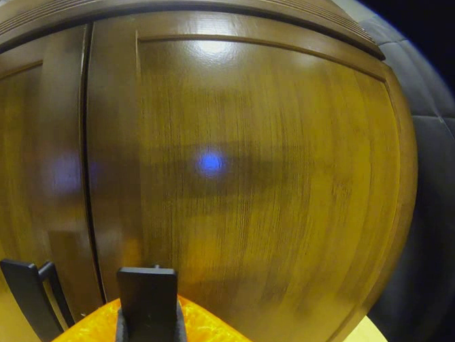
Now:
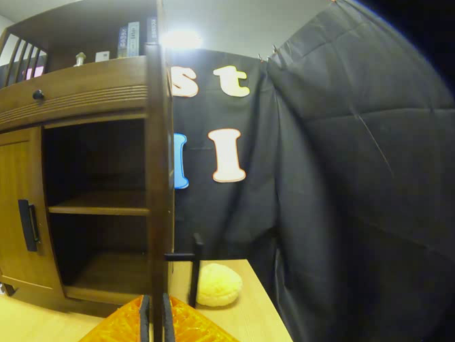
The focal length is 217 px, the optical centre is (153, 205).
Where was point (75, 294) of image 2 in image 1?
hidden
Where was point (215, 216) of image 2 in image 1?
hidden
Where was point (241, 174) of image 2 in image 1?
hidden
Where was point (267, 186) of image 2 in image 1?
hidden
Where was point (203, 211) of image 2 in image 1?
hidden
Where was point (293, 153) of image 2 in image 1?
hidden
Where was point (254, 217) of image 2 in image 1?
hidden
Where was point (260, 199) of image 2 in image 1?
hidden
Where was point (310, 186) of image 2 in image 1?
hidden
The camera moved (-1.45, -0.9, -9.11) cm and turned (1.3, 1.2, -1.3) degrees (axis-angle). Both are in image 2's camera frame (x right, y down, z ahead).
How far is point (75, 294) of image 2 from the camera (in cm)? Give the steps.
Match in image 1: hidden, so can't triangulate
Estimated depth ≈ 52.6 cm
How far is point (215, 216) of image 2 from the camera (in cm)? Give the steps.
Match in image 1: hidden, so can't triangulate
Estimated depth ≈ 103.9 cm
